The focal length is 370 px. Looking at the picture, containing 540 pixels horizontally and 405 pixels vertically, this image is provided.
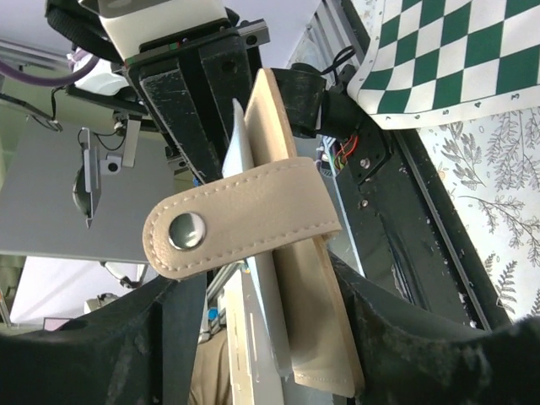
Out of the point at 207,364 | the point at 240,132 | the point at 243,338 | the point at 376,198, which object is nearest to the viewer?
the point at 240,132

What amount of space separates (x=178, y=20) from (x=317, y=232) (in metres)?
0.147

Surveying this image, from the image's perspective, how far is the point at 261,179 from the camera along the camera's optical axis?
0.304 feet

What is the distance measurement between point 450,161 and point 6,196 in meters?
2.446

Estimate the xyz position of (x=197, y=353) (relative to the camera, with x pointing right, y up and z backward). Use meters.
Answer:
(-0.201, -0.419, -1.005)

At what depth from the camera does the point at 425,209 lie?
0.411 metres

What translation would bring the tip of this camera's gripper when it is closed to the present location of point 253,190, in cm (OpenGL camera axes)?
(0.0, 2.3, 5.7)

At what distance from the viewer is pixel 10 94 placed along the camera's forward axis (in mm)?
743

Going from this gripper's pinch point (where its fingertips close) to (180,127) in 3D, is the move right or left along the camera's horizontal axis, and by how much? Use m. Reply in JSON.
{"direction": "left", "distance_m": 0.044}

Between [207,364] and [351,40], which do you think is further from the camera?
[207,364]

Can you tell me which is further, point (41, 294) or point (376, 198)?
point (41, 294)

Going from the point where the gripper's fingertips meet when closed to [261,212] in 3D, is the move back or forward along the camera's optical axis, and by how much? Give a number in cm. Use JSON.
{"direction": "back", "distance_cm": 5.9}

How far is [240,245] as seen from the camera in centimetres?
8.8

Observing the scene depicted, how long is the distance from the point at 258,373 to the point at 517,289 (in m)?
0.455

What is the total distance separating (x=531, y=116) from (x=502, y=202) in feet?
0.255

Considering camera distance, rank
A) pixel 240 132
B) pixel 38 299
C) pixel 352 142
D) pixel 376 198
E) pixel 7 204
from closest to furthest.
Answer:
pixel 240 132 → pixel 376 198 → pixel 352 142 → pixel 7 204 → pixel 38 299

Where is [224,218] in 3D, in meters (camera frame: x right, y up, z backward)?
(-0.011, -0.004, -0.089)

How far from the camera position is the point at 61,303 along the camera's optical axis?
9.478ft

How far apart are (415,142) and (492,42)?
0.406 feet

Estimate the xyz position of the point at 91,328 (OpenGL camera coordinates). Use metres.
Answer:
(-0.033, -0.023, -0.066)

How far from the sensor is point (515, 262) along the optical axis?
315 millimetres

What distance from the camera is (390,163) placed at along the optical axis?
0.469 meters

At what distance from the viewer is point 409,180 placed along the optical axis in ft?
1.430

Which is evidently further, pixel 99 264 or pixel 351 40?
pixel 99 264

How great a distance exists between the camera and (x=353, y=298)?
0.094 meters

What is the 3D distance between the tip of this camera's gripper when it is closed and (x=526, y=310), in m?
0.272

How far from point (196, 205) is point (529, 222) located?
12.69 inches
